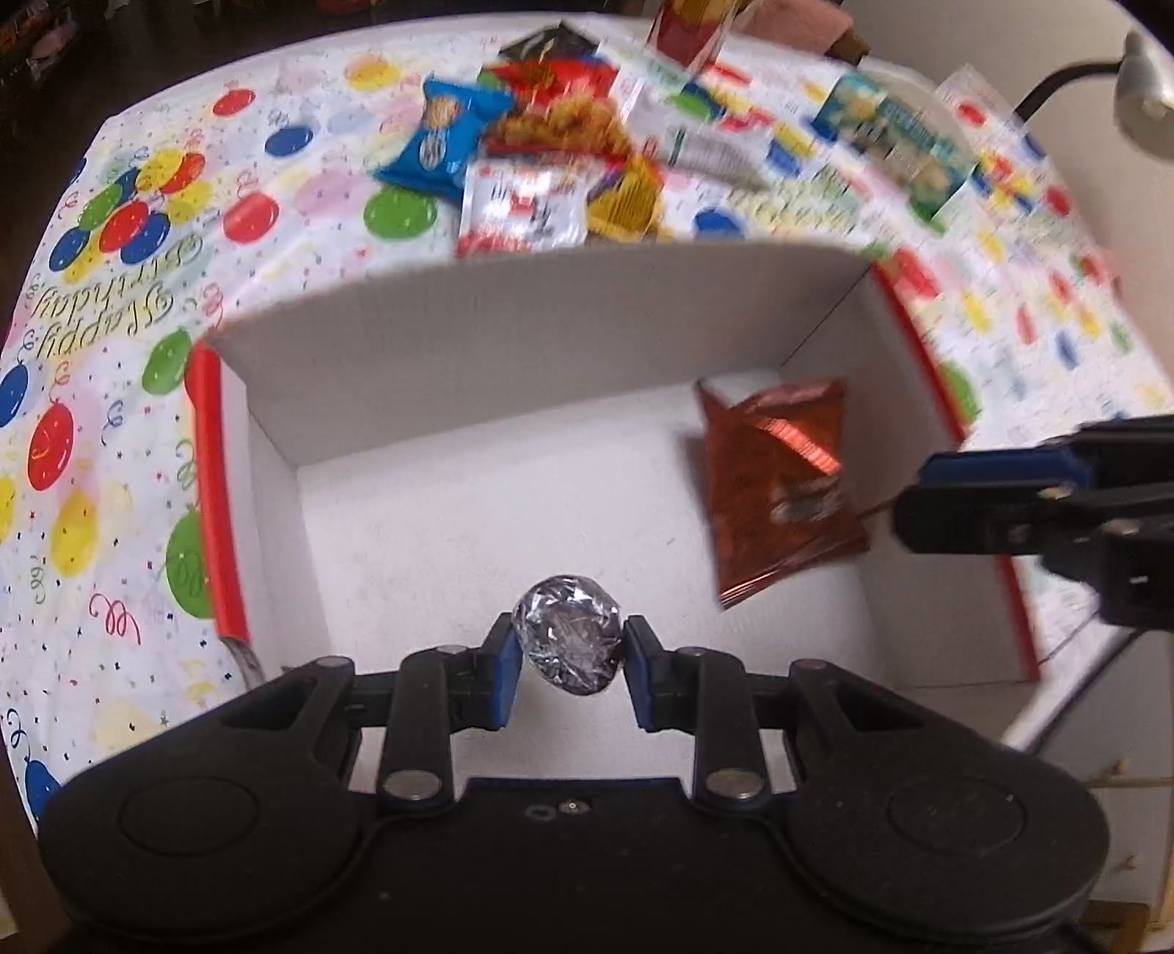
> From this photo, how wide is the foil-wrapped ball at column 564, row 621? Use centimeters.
Approximately 3.3 cm.
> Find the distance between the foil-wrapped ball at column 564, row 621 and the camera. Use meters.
Approximately 0.144 m.
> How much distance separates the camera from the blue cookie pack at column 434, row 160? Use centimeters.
Approximately 28.1 cm.
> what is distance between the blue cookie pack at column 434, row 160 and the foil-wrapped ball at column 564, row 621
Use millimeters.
Approximately 289 mm.
